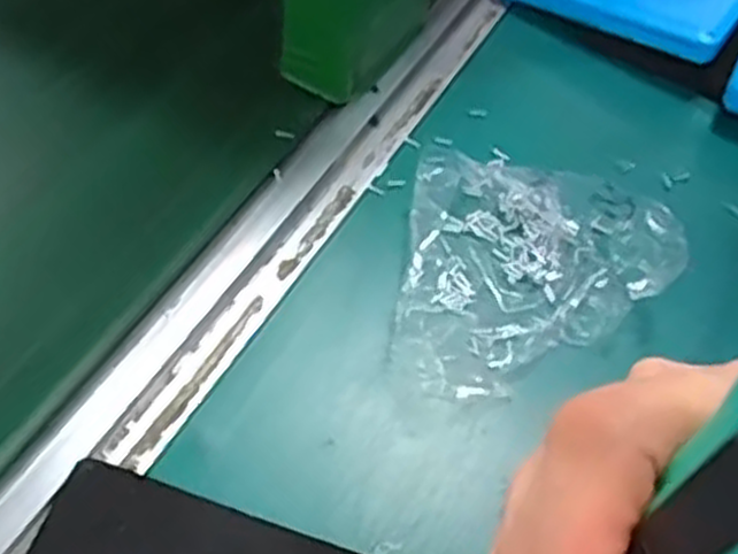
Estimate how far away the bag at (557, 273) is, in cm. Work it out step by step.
Edge pixels: (402, 269), (685, 269)
Real size ≈ 13.0 cm
Size in pixels = 685 − 402 = 283 px
Focal length ≈ 920 px
Distance from the camera = focal length × real size ÷ size in pixels = 920 × 13.0 ÷ 283 = 42.3 cm
